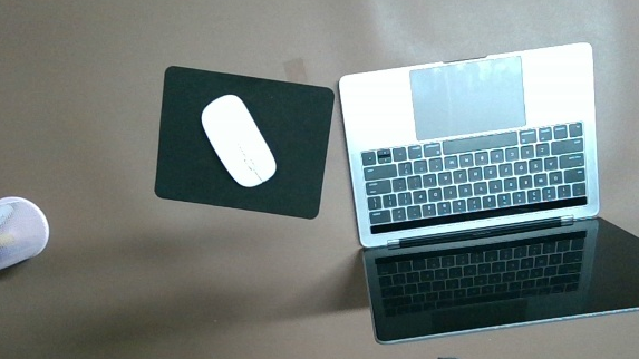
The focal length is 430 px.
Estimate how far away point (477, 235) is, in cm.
53.3
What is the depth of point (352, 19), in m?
0.506
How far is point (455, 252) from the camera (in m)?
0.498
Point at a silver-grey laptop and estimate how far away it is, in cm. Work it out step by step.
Pixel: (477, 145)
Opposite edges: (349, 163), (595, 129)
Span in the image = √((595 - 349)² + (163 - 129)²) = 248 px
True span ≈ 30.2 cm
Distance from the camera = focal length · true span / span in the image = 430 · 30.2 / 248 = 52.4 cm
